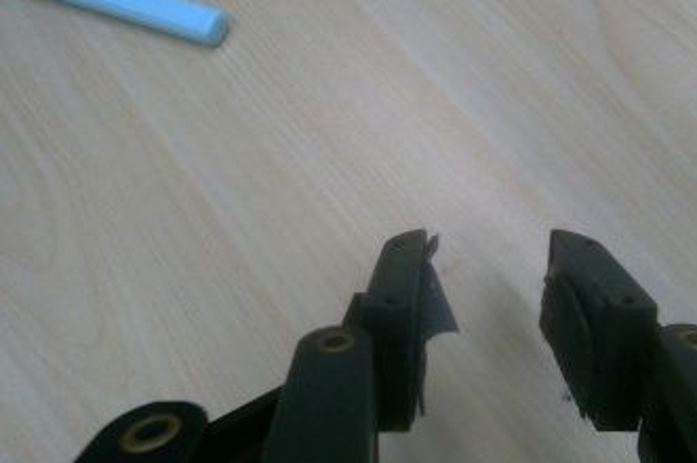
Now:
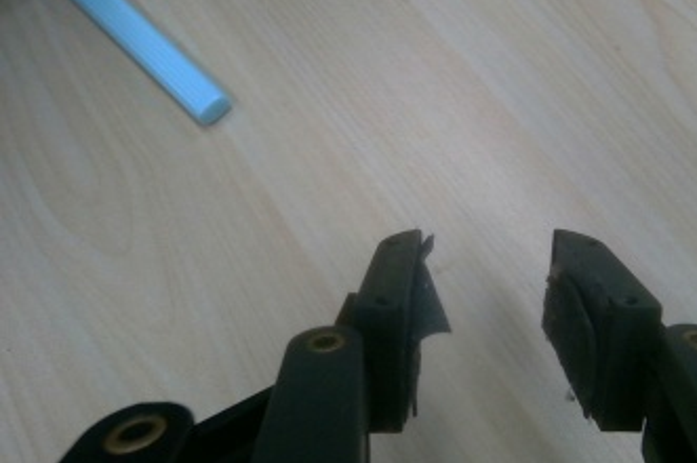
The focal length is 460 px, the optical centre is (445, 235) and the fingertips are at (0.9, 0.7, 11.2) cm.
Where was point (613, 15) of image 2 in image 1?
[554, 0]
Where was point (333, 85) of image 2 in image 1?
[267, 80]
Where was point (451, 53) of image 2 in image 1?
[390, 44]
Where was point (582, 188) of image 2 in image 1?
[530, 177]
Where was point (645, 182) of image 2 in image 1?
[592, 167]
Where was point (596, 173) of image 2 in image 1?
[544, 161]
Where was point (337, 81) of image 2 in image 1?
[272, 76]
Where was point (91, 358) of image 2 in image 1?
[12, 380]
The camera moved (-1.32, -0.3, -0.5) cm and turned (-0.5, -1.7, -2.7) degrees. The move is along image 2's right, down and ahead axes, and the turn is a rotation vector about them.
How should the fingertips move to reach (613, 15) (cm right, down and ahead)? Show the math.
Same point in image 1: (554, 0)
Lens distortion: small
With the camera's turn undone = (554, 0) rotated by (0.5, 1.7, 2.7) degrees = (580, -1)
Parallax in x = 580 − 613 = -33 px
Pixels from centre = 580 − 445 = 135 px
Depth = (focal length × move right − pixels from centre × move ahead) ÷ parallax = (460 × (-1.32) − 135 × (-0.5)) ÷ (-33) = (-607.2 − (-67.5)) ÷ (-33) = -539.7 ÷ (-33) = 16.4 cm
Right of the camera = (x − centre x) × depth ÷ focal length = (613 − 445) × 16.4 ÷ 460 = 6.0 cm
Down from the camera = (y − centre y) × depth ÷ focal length = (15 − 235) × 16.4 ÷ 460 = -7.8 cm
From the fingertips = (right, down, depth) − fingertips = (6.0, -7.8, 16.4) − (0.9, 0.7, 11.2) = (5.1, -8.5, 5.2) cm
Between the fingers? no
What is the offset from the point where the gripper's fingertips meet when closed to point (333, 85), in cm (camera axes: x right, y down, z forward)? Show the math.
Same point in image 1: (267, 80)
Lens distortion: small
With the camera's turn undone = (267, 80) rotated by (0.5, 1.7, 2.7) degrees = (289, 69)
Parallax in x = 289 − 333 = -44 px
Pixels from centre = 289 − 445 = -156 px
Depth = (focal length × move right − pixels from centre × move ahead) ÷ parallax = (460 × (-1.32) − (-156) × (-0.5)) ÷ (-44) = (-607.2 − 78) ÷ (-44) = -685.2 ÷ (-44) = 15.6 cm
Right of the camera = (x − centre x) × depth ÷ focal length = (333 − 445) × 15.6 ÷ 460 = -3.8 cm
Down from the camera = (y − centre y) × depth ÷ focal length = (85 − 235) × 15.6 ÷ 460 = -5.1 cm
From the fingertips = (right, down, depth) − fingertips = (-3.8, -5.1, 15.6) − (0.9, 0.7, 11.2) = (-4.7, -5.8, 4.4) cm
Between the fingers? no
